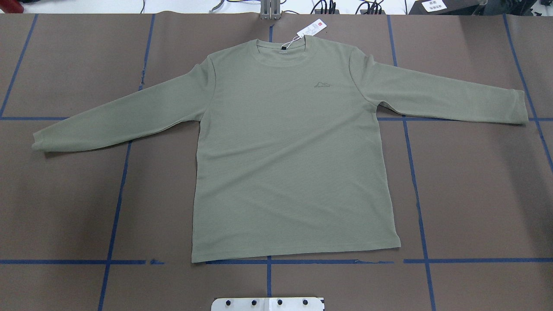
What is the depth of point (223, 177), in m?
0.828
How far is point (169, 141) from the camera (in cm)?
86.9
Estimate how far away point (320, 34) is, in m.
1.016
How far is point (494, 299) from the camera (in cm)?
73.3
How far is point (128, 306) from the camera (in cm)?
71.5
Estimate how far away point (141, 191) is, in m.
0.819
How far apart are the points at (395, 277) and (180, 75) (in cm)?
83.5
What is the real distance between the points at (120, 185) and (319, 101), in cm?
61.5
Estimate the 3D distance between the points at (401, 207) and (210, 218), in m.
0.509
